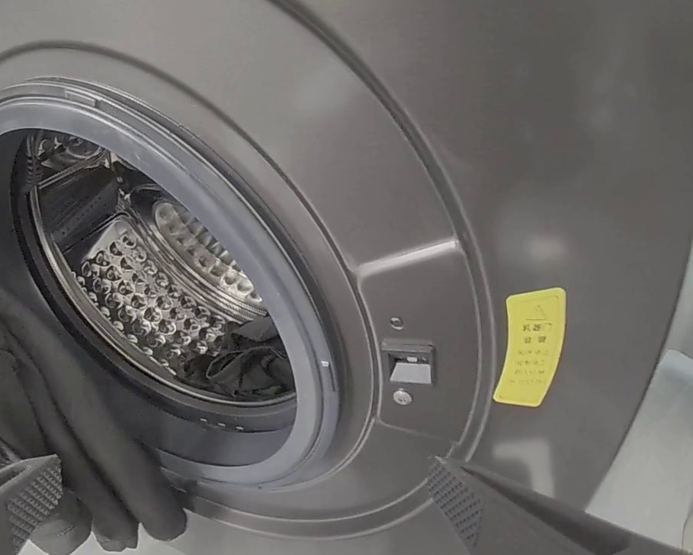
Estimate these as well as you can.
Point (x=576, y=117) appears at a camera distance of 4 in.
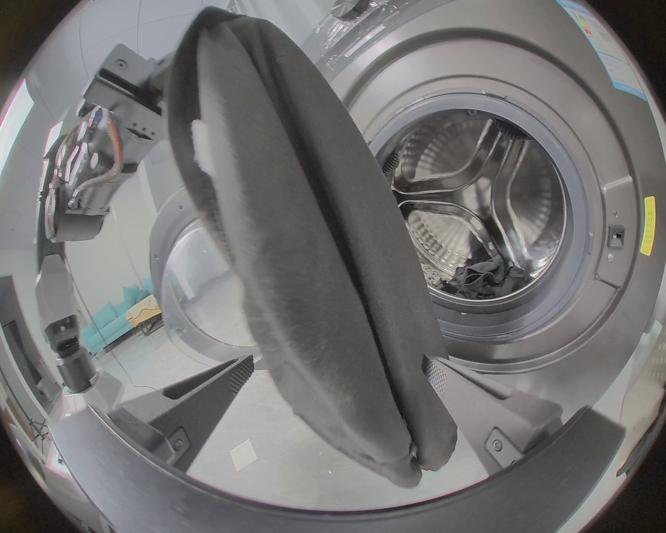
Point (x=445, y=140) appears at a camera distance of 14 in.
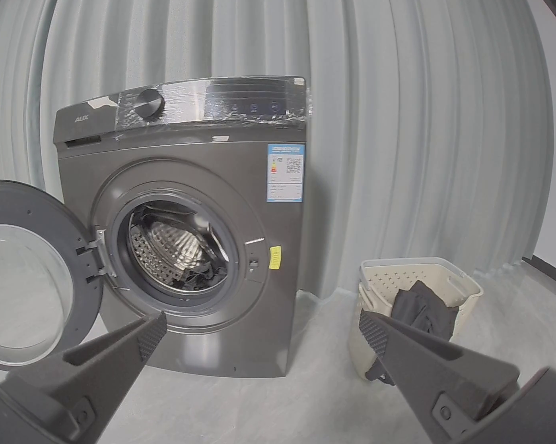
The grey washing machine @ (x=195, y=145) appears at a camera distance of 14 in.
